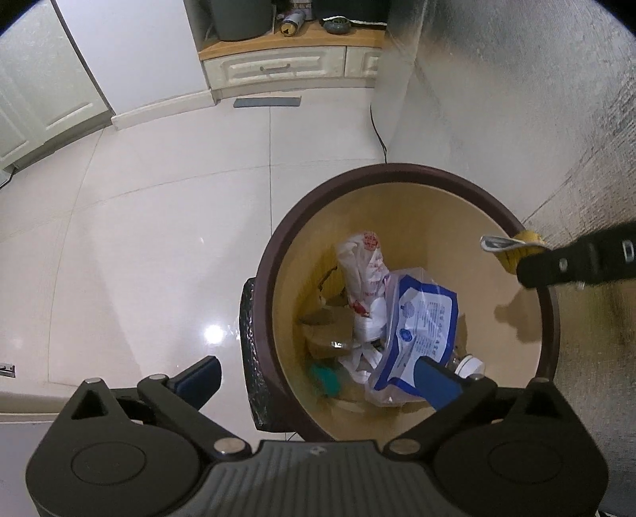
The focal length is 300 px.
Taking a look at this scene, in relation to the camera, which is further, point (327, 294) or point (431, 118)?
point (431, 118)

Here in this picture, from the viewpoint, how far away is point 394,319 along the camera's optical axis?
26.9 centimetres

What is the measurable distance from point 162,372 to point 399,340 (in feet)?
2.051

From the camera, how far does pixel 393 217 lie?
279mm

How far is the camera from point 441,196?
24.2 cm

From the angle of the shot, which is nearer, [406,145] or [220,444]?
[220,444]

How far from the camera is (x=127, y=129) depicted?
2.969ft

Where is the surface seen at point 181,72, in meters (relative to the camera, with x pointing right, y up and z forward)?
(-0.477, 0.764, 0.748)

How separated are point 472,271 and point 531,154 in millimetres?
167

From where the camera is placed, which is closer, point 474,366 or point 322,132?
point 474,366

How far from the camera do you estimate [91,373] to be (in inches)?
25.10

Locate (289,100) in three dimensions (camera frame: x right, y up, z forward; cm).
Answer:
(-10.3, 68.5, 91.2)

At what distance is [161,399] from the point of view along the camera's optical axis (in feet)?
0.258

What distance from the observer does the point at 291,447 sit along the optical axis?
0.060 m

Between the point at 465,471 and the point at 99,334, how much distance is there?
2.976 ft

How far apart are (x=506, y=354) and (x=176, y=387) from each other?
27.4 centimetres

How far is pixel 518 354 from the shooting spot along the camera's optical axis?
0.219 meters

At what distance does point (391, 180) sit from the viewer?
0.235 m

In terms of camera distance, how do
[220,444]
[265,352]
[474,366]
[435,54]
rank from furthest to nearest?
1. [435,54]
2. [474,366]
3. [265,352]
4. [220,444]

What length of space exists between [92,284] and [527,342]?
1.007m

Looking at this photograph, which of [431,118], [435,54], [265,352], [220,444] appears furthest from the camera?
[431,118]

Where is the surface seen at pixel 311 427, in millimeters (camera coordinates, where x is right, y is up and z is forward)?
(-4, -84, 168)

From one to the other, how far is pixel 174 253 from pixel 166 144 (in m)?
0.461
